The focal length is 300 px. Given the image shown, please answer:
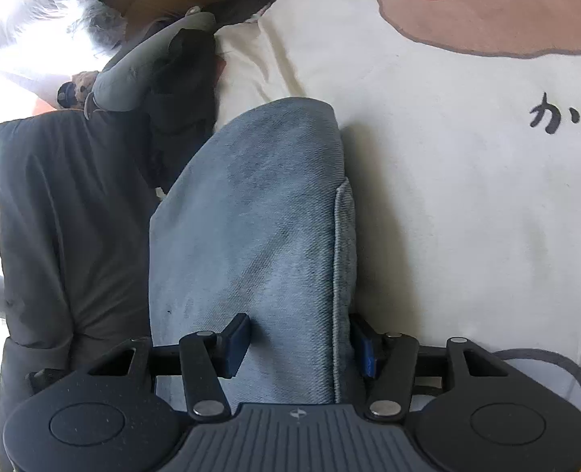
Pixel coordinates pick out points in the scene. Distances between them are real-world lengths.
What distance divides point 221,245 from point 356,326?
0.080 meters

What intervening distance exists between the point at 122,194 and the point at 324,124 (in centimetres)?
47.8

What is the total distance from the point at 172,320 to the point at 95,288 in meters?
0.404

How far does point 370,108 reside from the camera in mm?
154

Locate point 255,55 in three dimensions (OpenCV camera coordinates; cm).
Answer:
(-4.2, -20.5, 29.7)

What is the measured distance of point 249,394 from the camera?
0.121 metres

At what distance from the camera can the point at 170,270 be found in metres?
0.202

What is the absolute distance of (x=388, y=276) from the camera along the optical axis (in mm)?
129

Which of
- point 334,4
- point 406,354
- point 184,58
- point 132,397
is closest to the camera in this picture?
point 132,397

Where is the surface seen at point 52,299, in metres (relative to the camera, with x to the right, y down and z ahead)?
(-0.461, 0.113, 0.436)

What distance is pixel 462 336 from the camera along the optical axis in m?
0.094

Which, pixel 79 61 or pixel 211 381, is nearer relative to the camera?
pixel 211 381

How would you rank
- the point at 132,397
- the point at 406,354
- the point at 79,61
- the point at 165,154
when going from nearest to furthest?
1. the point at 132,397
2. the point at 406,354
3. the point at 165,154
4. the point at 79,61

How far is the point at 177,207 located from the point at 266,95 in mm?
140

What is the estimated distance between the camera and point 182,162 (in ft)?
1.243

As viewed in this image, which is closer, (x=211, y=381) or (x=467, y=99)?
(x=211, y=381)

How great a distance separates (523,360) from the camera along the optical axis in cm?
7.2

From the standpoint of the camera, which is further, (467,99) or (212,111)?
(212,111)

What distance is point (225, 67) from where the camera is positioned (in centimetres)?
33.0

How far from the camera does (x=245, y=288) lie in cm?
13.0

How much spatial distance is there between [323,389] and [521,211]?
0.093 meters

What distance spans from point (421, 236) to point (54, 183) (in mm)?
607

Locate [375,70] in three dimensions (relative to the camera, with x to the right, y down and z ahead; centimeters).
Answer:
(4.9, -9.9, 15.4)
